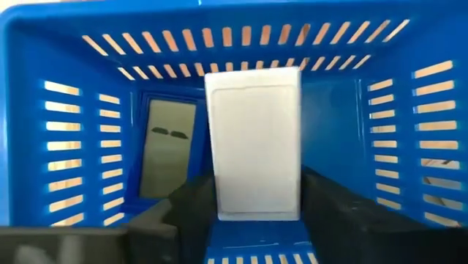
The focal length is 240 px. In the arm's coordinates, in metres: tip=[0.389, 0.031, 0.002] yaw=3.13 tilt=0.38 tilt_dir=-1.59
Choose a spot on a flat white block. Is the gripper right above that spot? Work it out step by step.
Flat white block: at (253, 143)
Where the gripper would land: (258, 175)
Offset right in the image: about -0.003 m
Offset up in the image: about 0.015 m
Image right, in the arm's axes = (cos(yaw), sin(yaw)) = (cos(3.13), sin(3.13)) = (-1.000, 0.012)
Image up, in the arm's axes = (-sin(yaw), cos(yaw)) = (-0.012, -1.000)
Move = offset right * image right + offset up * image up = -0.003 * (-1.000, 0.012) + 0.015 * (-0.012, -1.000) = (0.003, -0.015) m
Target = tip + move = (0.389, 0.031) + (0.003, -0.015) = (0.392, 0.016) m
Distance to move = sqrt(0.003^2 + (-0.015)^2) = 0.015 m
Lined up (within 0.02 m)? 0.015 < 0.02, so yes
